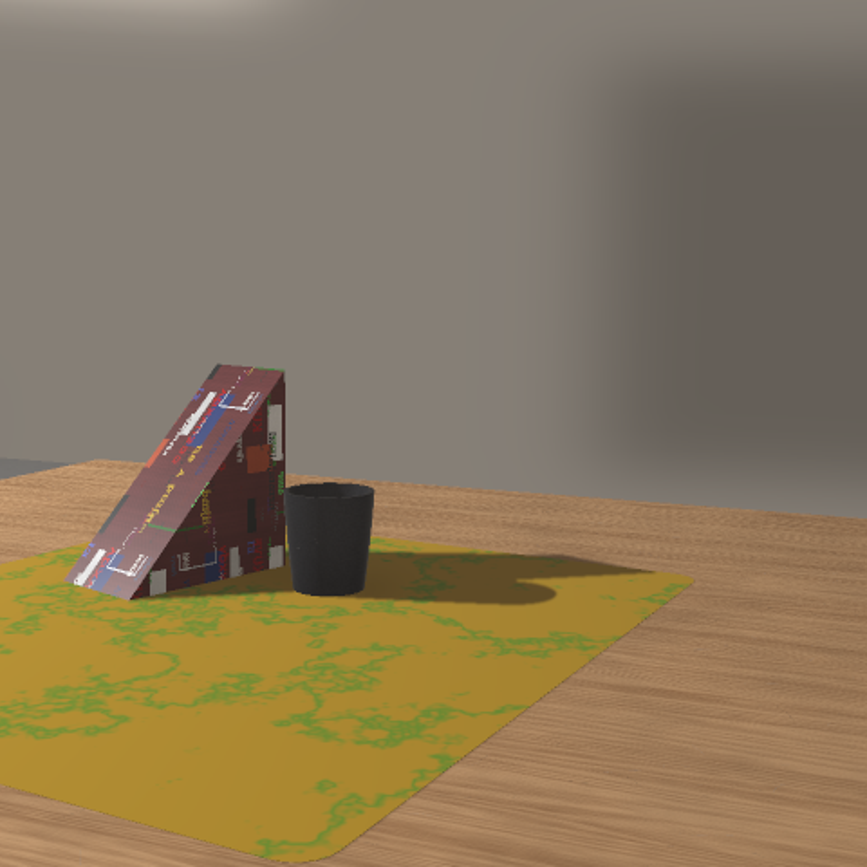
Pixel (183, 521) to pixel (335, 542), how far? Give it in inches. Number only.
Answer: 3.7
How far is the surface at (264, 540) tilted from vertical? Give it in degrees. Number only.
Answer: 0
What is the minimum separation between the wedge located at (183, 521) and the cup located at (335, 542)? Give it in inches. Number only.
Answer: 1.3
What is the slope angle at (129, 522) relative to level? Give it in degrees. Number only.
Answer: 47
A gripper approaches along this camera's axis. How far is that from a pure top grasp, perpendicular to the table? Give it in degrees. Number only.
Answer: 83
